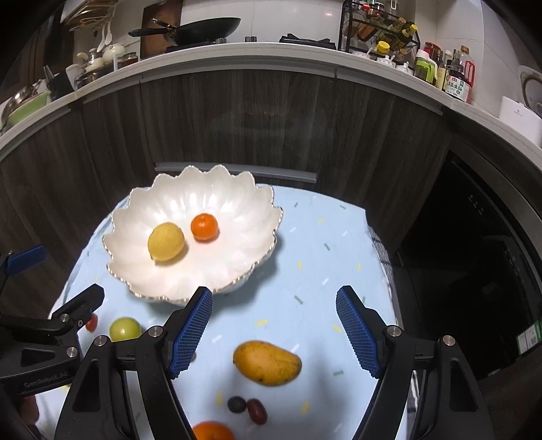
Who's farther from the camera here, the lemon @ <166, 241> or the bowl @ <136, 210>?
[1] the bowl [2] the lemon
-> [1] the bowl
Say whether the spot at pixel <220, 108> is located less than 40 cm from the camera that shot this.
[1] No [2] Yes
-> [1] No
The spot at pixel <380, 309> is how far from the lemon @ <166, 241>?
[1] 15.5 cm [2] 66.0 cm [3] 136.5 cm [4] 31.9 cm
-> [4] 31.9 cm
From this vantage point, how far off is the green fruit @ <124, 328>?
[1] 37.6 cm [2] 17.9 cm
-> [2] 17.9 cm
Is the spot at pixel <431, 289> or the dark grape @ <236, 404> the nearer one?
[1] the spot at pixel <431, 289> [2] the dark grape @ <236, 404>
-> [2] the dark grape @ <236, 404>
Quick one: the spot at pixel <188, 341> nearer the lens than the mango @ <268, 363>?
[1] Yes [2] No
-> [1] Yes
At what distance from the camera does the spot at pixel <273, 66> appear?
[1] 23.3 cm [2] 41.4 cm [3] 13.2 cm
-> [2] 41.4 cm
